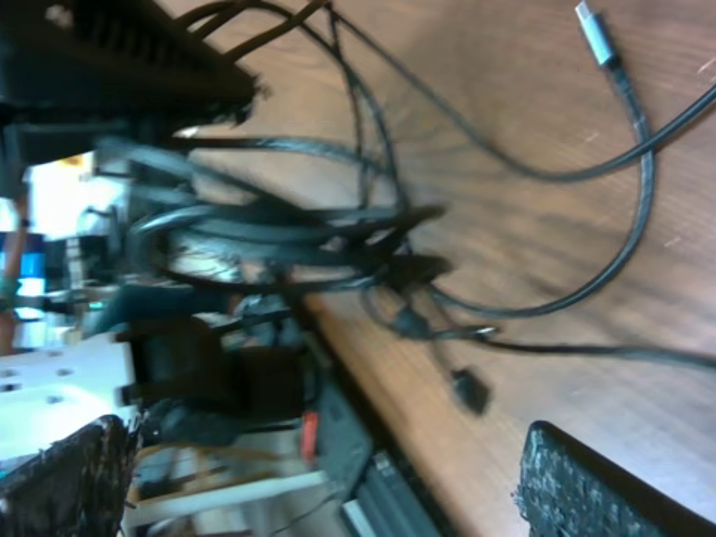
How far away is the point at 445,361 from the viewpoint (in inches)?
12.40

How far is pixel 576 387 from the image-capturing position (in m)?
0.24

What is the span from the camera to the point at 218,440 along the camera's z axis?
1.130 feet

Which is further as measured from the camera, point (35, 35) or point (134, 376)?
point (134, 376)

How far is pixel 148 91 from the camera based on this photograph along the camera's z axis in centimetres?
14.5

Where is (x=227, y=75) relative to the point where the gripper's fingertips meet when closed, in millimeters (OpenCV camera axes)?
(-41, -101, 70)

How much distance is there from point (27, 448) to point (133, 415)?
6.3 centimetres

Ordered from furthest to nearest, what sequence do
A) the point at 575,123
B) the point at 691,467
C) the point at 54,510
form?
the point at 575,123 → the point at 691,467 → the point at 54,510

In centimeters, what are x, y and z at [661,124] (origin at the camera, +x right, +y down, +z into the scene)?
(13.3, -6.3, 21.7)

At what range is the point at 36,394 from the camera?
276mm

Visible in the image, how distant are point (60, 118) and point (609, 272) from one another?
23.3 cm

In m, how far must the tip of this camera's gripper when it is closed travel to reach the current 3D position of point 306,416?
0.31

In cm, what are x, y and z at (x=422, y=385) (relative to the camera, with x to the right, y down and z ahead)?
(4.3, 7.9, 33.1)

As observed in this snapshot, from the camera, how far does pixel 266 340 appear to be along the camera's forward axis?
0.42 meters

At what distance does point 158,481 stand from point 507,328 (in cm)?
226.4

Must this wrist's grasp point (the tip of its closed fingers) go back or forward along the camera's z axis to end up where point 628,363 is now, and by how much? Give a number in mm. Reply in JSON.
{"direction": "forward", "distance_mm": 129}

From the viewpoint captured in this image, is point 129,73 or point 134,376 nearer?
point 129,73

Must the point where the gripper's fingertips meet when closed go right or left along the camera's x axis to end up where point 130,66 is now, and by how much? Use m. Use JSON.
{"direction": "left", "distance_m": 0.062}

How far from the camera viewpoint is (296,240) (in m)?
0.13

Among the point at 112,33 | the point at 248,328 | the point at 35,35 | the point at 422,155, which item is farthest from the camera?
the point at 248,328

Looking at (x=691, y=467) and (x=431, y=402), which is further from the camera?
(x=431, y=402)

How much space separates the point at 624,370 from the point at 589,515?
176 mm

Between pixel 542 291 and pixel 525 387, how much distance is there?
53 mm

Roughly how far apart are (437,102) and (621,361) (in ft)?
0.65

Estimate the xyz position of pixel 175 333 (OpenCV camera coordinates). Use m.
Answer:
(-0.127, 0.045, 0.329)

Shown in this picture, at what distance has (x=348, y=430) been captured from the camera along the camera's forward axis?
1.166 feet

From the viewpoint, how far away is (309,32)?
0.47m
